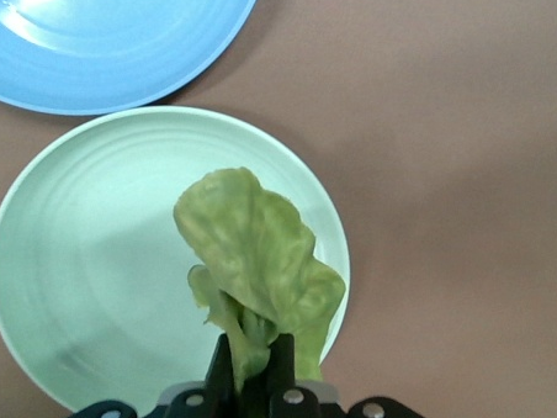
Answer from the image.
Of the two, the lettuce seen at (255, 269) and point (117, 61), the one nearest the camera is the lettuce seen at (255, 269).
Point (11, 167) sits 27.5 centimeters from the camera.
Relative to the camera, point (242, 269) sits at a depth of 14.3 centimeters.
